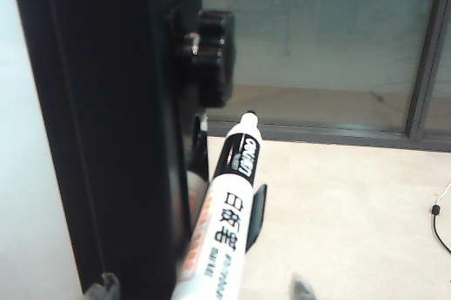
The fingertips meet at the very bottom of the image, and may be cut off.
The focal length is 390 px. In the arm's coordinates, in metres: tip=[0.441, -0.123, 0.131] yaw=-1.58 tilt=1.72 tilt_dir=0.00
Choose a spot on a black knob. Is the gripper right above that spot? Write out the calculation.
Black knob: at (208, 46)
Where the gripper would land: (205, 289)
Offset right in the image ≈ 0.001 m
Offset up in the image ≈ 0.006 m
Image right, in the arm's axes = (cos(yaw), sin(yaw)) = (cos(-1.58), sin(-1.58)) = (-0.009, -1.000)
Image up, in the arm's axes = (-sin(yaw), cos(yaw)) = (1.000, -0.009)
Move = offset right · image right + offset up · image up = 0.001 · (-0.009, -1.000) + 0.006 · (1.000, -0.009) = (0.006, -0.001) m
New position = tip + move = (0.441, -0.123) + (0.006, -0.001) = (0.447, -0.124) m
Length of the move = √(0.006² + (-0.001)²) = 0.006 m
Lined up (within 0.02 m)? 0.006 < 0.02, so yes
